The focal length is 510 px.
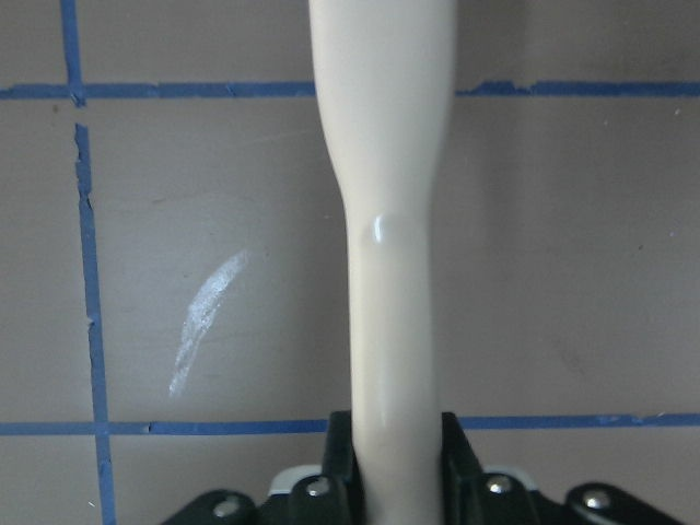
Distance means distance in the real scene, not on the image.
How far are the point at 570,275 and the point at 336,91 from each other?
11.51 inches

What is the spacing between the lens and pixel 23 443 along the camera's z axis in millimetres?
386

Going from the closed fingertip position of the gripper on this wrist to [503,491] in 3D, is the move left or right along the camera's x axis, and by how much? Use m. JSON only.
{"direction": "right", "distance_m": 0.021}

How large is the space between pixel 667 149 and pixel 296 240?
0.894ft

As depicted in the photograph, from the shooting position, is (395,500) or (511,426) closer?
(395,500)

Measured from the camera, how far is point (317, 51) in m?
0.141

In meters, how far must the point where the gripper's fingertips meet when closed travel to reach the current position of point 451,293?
0.213

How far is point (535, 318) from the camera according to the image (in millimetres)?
377

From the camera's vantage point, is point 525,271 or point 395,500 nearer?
point 395,500

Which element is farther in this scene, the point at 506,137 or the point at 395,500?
the point at 506,137

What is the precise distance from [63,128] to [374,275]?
31.9 cm

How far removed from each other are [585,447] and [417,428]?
0.323 m

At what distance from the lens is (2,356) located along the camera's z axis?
37.8 cm

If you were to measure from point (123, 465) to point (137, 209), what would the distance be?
0.197m

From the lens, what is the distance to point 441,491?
134 mm

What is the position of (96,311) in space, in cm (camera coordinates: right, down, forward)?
(-19.1, 3.7, 37.4)

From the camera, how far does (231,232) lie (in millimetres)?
368

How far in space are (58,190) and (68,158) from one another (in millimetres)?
25

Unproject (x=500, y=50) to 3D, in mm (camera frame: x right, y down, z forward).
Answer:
(100, -145, 349)

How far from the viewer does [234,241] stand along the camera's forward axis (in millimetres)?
369

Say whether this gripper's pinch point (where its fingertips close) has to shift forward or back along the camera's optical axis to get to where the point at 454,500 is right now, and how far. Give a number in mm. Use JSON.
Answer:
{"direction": "back", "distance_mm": 34}

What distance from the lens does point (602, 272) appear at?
373 millimetres

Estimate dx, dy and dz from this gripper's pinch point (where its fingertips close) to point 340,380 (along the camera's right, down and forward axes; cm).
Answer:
(-2.2, 3.1, 22.0)

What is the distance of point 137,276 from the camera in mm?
371

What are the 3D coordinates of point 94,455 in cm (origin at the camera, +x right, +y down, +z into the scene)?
(-19.9, 14.9, 38.7)
